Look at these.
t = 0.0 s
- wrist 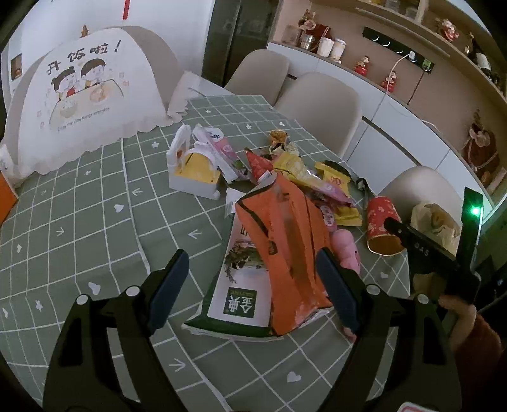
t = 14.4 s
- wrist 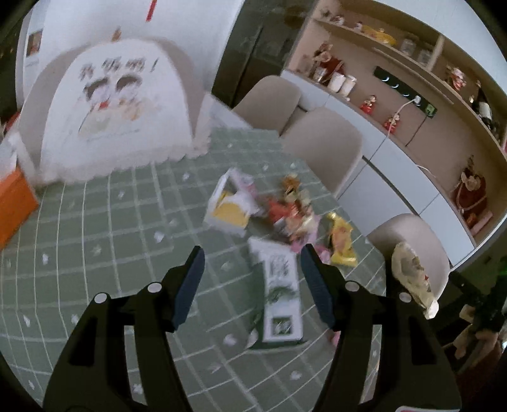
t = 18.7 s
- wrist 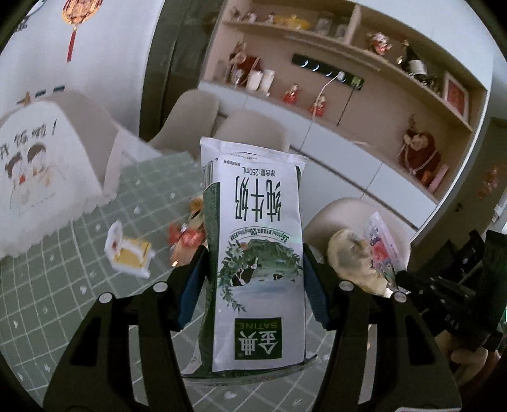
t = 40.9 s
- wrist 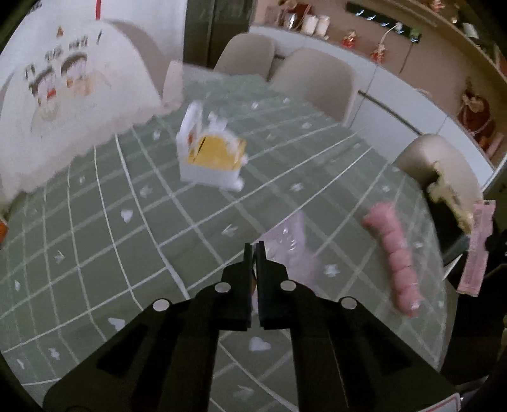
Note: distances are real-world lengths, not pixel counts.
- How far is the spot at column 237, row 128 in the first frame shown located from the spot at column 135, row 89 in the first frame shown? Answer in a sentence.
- distance from the spot at column 237, row 128 in the first frame shown to the spot at column 135, row 89 in the first frame shown is roughly 23.7cm
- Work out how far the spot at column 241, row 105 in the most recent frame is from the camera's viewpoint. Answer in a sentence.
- The scene depth at the spot at column 241, row 105 in the most recent frame is 35.0cm.
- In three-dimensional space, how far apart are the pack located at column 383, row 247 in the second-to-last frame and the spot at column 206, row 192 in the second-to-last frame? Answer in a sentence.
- The segment joining the pack located at column 383, row 247 in the second-to-last frame and the spot at column 206, row 192 in the second-to-last frame has a length of 19.8cm.
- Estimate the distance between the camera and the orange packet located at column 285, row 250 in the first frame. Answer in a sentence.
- From where the picture was taken, the orange packet located at column 285, row 250 in the first frame is about 14.2cm away.
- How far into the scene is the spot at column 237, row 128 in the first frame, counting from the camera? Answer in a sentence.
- From where the picture was taken, the spot at column 237, row 128 in the first frame is about 38.7cm away.
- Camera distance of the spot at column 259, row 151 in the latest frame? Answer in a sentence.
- The z-distance from the camera to the spot at column 259, row 151 in the latest frame is 26.5cm.
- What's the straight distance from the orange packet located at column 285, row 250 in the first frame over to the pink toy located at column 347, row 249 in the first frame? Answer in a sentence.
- The direct distance between the orange packet located at column 285, row 250 in the first frame and the pink toy located at column 347, row 249 in the first frame works out to 11.5cm.
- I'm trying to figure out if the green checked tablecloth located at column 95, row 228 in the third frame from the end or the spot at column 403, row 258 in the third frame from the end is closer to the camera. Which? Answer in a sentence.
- When the green checked tablecloth located at column 95, row 228 in the third frame from the end and the spot at column 403, row 258 in the third frame from the end are compared by distance to the camera, the closer is the green checked tablecloth located at column 95, row 228 in the third frame from the end.
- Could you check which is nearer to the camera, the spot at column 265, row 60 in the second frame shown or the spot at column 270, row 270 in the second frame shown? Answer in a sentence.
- Of the two, the spot at column 265, row 60 in the second frame shown and the spot at column 270, row 270 in the second frame shown, the one nearest the camera is the spot at column 270, row 270 in the second frame shown.
